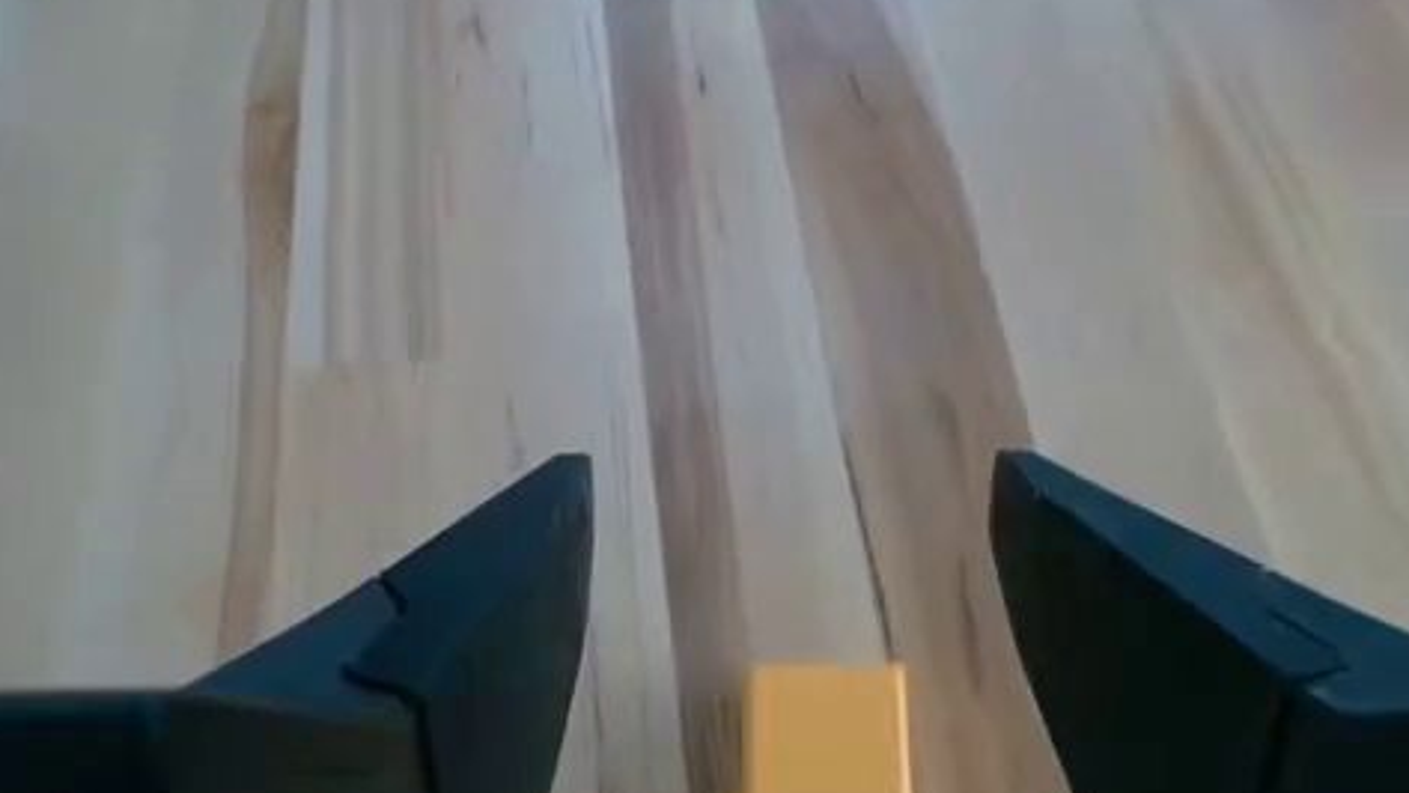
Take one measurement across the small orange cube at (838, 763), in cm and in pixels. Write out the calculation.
True size ≈ 2.9 cm
Opposite edges: (743, 763), (910, 763)
Size in the image = 910 − 743 = 167 px
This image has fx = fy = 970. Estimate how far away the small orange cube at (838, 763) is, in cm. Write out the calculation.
Depth = focal length × true size ÷ size in the image = 970 × 2.9 ÷ 167 = 16.8 cm
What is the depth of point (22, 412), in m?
0.232
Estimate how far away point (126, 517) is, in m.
0.220
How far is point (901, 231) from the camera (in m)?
0.246
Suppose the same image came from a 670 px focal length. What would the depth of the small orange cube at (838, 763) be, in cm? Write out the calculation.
Depth = focal length × true size ÷ size in the image = 670 × 2.9 ÷ 167 = 11.6 cm
